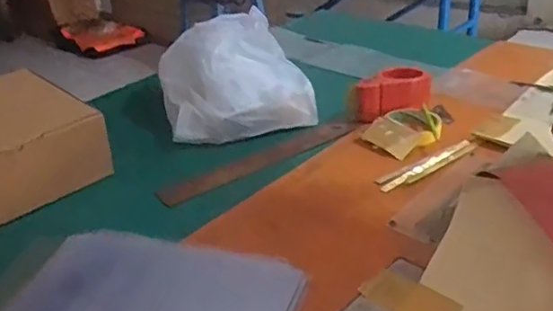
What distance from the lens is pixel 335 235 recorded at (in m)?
0.713

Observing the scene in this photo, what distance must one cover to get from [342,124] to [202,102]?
0.229m

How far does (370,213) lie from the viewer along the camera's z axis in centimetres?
74.8

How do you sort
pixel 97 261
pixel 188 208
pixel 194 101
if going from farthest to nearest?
pixel 194 101
pixel 188 208
pixel 97 261

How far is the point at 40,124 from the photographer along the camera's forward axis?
1.170 m

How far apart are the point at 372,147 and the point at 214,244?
310mm

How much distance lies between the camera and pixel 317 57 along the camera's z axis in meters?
1.363

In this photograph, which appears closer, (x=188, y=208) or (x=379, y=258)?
(x=379, y=258)

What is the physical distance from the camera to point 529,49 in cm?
117.6

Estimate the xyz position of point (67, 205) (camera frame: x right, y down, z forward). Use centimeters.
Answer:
(-29.5, 7.0, 82.3)

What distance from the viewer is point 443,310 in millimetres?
579

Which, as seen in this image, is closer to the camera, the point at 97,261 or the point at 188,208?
the point at 97,261

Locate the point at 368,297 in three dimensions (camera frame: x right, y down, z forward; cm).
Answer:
(9.5, 14.7, 60.7)

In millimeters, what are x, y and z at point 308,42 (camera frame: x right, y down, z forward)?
(73, -259, 1343)

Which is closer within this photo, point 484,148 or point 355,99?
point 484,148

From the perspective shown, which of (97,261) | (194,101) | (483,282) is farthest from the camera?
(194,101)

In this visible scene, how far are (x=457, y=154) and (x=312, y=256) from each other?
29.6 cm

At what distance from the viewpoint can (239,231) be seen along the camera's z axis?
708 millimetres

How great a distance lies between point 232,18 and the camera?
1.005 m

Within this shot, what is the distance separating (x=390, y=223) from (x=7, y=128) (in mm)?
765

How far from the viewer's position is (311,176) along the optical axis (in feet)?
2.659

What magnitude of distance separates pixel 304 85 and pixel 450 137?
0.799 feet

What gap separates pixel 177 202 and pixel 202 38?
32.5 centimetres
